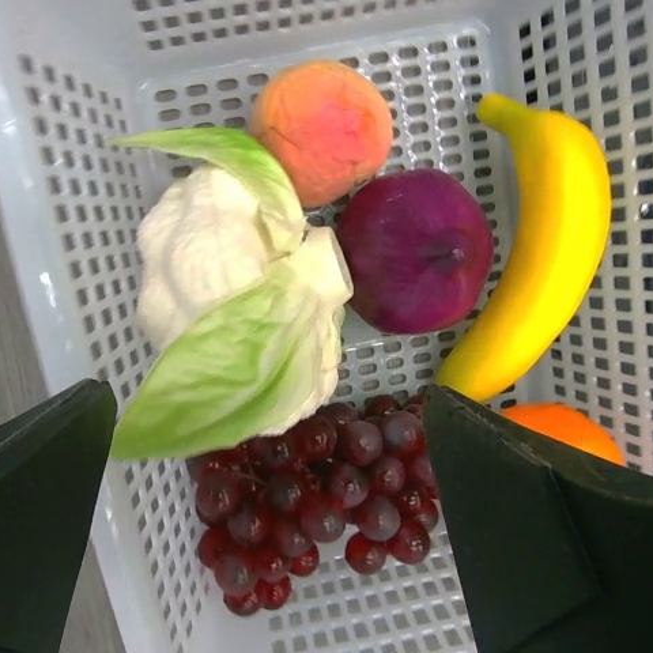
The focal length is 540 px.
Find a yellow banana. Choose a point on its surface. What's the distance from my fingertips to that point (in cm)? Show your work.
Where the fingertips would meet: at (266, 395), depth ~ 14.9 cm
Yellow banana: at (563, 227), depth ~ 22.6 cm
Ahead = object depth - fingertip depth = 22.6 - 14.9 = 7.7 cm
Right of the fingertips ~ 12.5 cm
Down from the fingertips ~ -6.2 cm
Straight-line distance = sqrt(ahead**2 + right**2 + down**2) = sqrt(7.7**2 + 12.5**2 + (-6.2)**2) = 15.9 cm
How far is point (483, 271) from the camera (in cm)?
24.1
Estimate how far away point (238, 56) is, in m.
0.262
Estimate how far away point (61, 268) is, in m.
0.186
